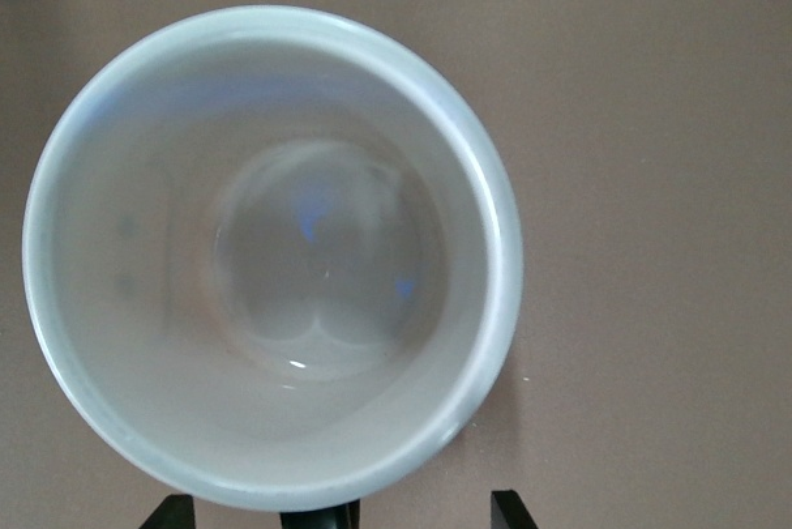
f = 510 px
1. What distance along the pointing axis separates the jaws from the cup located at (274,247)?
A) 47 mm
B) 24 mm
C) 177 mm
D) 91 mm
B) 24 mm
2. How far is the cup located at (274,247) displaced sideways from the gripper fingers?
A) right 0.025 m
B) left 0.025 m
B) left 0.025 m
